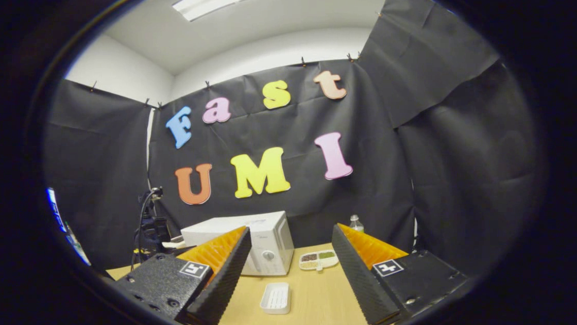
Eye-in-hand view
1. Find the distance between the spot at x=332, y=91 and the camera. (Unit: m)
approximately 1.014 m
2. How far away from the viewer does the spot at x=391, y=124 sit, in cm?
approximately 89.5 cm
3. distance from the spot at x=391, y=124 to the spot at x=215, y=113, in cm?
approximately 123.0 cm
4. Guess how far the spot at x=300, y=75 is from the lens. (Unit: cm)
approximately 108.4 cm
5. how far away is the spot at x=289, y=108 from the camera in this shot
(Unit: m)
approximately 1.040 m
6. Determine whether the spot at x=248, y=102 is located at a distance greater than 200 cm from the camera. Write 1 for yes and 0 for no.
0
